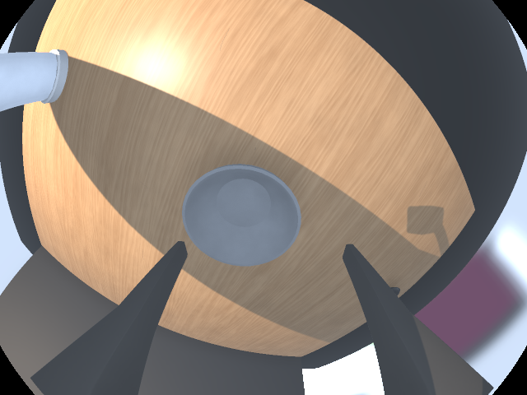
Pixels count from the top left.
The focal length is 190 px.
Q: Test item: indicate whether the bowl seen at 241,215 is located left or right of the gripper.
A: Left
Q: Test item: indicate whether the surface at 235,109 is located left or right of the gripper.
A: Left
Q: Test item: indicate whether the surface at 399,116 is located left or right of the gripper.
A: Right
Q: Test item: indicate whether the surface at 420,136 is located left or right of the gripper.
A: Right
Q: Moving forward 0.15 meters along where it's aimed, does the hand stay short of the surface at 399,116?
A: No
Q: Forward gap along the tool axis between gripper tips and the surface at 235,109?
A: Around 11.1 centimeters
